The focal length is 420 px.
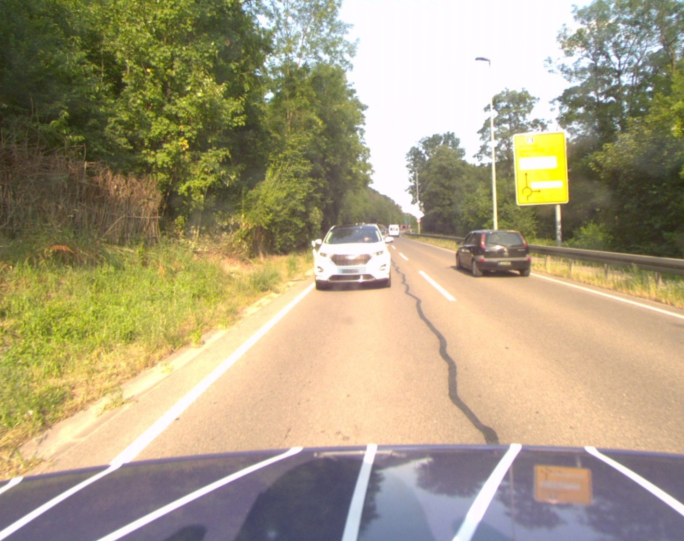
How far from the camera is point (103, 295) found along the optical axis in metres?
7.93

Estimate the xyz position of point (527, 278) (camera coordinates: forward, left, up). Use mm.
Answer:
(8575, -3858, -160)

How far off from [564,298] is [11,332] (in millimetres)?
9693

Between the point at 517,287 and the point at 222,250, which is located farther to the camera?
the point at 222,250

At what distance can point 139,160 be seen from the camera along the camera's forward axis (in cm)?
1261

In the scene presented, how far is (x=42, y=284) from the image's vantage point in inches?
284

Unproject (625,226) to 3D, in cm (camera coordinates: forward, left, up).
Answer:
(1497, -1057, 163)

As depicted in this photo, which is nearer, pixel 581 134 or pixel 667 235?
pixel 667 235

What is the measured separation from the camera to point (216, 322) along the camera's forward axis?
25.9ft

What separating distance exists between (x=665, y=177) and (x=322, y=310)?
1175cm

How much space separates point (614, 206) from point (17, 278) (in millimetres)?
17293

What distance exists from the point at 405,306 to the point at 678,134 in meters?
8.10

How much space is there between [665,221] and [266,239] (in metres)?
15.0

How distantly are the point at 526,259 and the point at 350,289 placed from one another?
4.85 metres

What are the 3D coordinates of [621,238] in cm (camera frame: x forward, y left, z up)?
(1555, -1079, 121)

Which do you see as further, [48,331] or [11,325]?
[48,331]

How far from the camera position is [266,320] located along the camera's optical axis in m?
8.24

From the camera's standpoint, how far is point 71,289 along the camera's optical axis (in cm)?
724

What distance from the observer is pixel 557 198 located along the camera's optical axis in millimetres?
19124

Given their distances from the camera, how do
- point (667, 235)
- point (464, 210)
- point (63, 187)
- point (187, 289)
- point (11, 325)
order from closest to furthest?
point (11, 325) → point (63, 187) → point (187, 289) → point (667, 235) → point (464, 210)

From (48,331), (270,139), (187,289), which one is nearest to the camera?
(48,331)

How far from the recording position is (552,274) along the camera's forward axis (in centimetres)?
875

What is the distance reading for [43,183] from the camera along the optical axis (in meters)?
8.12
